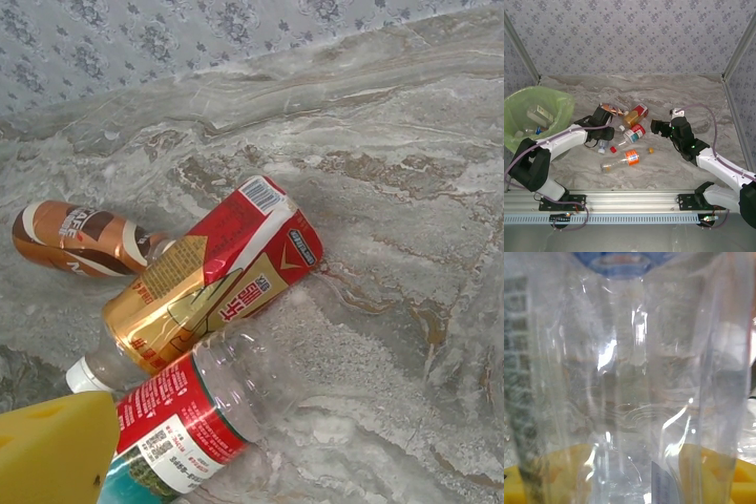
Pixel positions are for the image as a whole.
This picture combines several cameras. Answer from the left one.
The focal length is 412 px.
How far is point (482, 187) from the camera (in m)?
0.295
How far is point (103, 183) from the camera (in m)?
0.451
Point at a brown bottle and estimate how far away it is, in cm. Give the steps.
Position in the image: (74, 239)
Opposite edges: (80, 274), (94, 209)
Size in pixels = √((94 − 80)² + (274 − 209)²) = 66 px
Real size ≈ 5.4 cm
Depth = focal length × real size / size in pixels = 412 × 5.4 / 66 = 33.7 cm
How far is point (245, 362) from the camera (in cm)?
22.8
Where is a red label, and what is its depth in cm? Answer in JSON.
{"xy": [189, 415], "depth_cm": 20.5}
